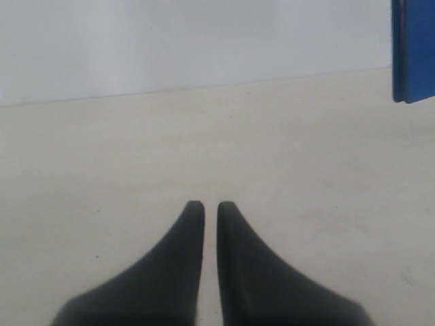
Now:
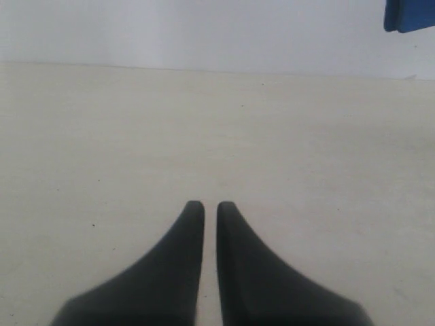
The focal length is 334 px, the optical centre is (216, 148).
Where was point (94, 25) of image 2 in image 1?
[76, 61]
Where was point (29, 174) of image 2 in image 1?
[26, 217]
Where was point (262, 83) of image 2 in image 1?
[247, 93]
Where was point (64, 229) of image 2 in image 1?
[65, 267]
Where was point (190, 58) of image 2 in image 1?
[173, 79]
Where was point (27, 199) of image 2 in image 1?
[26, 242]
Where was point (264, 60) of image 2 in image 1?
[245, 70]
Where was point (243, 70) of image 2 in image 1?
[227, 83]
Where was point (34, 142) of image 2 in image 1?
[28, 184]
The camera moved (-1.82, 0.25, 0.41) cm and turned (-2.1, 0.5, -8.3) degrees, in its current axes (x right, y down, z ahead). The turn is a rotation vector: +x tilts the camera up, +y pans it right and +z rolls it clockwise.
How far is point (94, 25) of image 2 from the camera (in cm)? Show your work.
In image 1: (76, 61)
Lens distortion: small
Without the rotation = (76, 61) rotated by (2.1, -0.5, 8.3) degrees = (86, 28)
Shift in x = 86 − 94 = -8 px, too small to triangulate
Depth ≈ 64.7 cm
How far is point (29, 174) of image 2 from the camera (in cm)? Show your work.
In image 1: (26, 217)
Lens distortion: small
Without the rotation = (26, 217) rotated by (2.1, -0.5, 8.3) degrees = (16, 176)
Shift in x = 16 − 29 = -13 px
Pixels from centre = 16 − 216 = -200 px
Depth = (focal length × move right − pixels from centre × move ahead) ÷ shift = (334 × (-1.82) − (-200) × 0.41) ÷ (-13) = (-607.88 − (-82)) ÷ (-13) = -525.88 ÷ (-13) = 40.5 cm
